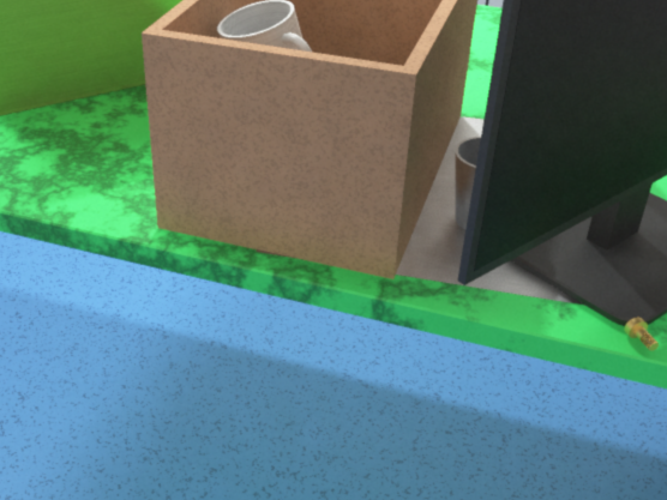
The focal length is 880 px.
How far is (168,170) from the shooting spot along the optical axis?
89.4 cm

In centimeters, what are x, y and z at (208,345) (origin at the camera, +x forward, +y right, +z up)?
(201.2, -28.7, -22.0)

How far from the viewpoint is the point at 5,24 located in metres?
1.016

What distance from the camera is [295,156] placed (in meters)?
0.840

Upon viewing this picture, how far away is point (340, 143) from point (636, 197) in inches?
12.45

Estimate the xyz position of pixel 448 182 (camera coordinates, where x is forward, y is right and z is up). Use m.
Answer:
(1.043, 0.133, 0.078)

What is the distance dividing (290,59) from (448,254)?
0.273 m

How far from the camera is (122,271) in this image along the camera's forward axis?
7.289 feet

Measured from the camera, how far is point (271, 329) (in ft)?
6.795

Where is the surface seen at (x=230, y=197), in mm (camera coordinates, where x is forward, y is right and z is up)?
(889, -104, 53)

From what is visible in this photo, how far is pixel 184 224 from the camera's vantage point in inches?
36.53

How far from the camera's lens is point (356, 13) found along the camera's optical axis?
1.134 metres

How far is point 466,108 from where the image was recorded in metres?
1.204

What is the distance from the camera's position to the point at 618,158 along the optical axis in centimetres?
82.4
